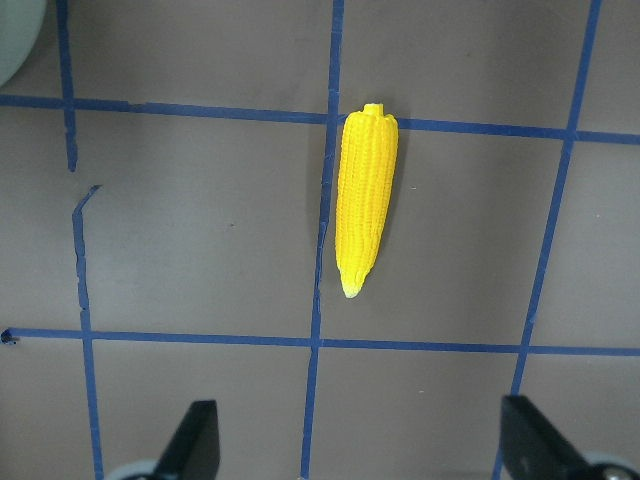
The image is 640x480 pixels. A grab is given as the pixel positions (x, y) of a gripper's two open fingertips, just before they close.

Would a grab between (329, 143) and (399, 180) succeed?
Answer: Yes

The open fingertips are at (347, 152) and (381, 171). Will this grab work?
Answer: No

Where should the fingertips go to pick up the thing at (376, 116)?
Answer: [[324, 202], [395, 207]]

